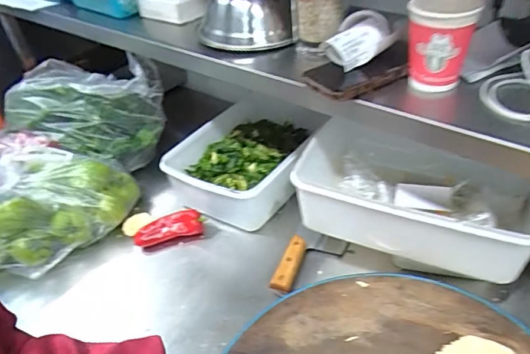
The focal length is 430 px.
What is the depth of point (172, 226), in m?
0.717
